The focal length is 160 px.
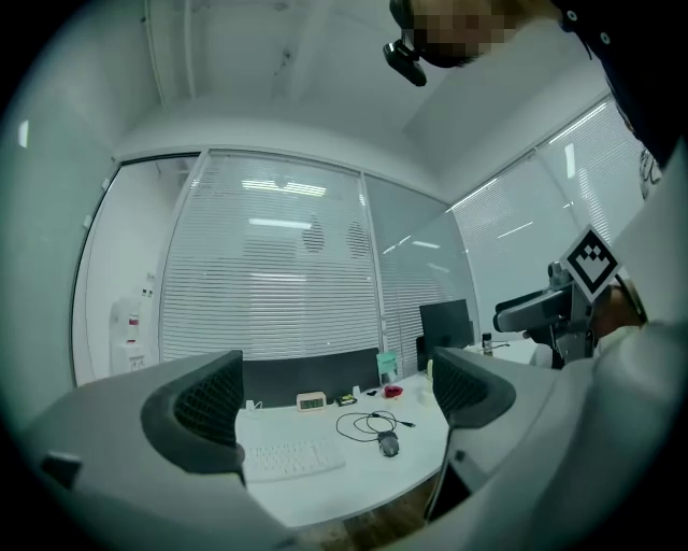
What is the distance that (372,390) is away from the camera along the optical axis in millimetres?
812

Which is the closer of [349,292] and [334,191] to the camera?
[349,292]

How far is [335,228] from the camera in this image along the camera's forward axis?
110.3cm

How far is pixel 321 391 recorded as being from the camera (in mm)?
737

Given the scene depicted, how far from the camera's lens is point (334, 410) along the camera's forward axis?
24.75 inches

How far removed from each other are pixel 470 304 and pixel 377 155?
73.73 inches

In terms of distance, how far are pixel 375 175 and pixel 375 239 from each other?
691 millimetres

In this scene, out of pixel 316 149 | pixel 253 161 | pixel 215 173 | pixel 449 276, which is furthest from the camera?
pixel 449 276

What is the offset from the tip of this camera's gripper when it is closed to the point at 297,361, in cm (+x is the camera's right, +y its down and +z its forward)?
(-24.3, 39.0, 63.2)

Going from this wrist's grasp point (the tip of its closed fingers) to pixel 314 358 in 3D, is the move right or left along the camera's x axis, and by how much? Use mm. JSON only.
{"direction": "left", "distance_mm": 161}

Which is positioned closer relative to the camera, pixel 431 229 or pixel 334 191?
pixel 334 191

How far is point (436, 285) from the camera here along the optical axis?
4.343 feet

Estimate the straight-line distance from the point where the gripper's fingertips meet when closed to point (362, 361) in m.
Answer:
0.878

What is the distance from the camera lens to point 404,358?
3.341 ft

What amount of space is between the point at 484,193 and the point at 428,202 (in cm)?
71.3

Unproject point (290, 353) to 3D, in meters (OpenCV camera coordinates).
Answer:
(-0.283, 0.429, 0.790)

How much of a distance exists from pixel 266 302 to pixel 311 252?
15.79 inches

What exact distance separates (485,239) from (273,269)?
2.091 m

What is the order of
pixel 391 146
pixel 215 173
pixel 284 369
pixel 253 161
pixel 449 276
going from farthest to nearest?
1. pixel 391 146
2. pixel 449 276
3. pixel 253 161
4. pixel 215 173
5. pixel 284 369

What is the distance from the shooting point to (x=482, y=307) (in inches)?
57.86

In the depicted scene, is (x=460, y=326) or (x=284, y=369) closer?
(x=284, y=369)

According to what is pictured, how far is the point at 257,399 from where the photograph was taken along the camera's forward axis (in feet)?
2.035

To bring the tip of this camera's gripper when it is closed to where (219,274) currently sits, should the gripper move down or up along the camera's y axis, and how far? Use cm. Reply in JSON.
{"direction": "up", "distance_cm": 4.2}

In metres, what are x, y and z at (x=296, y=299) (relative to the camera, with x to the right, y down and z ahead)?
(-0.269, 0.150, 0.885)

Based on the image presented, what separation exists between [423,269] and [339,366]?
1012mm

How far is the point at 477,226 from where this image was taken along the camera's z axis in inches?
60.20

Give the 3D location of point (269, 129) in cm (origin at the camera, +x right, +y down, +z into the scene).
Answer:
(-66.3, -127.2, 108.7)
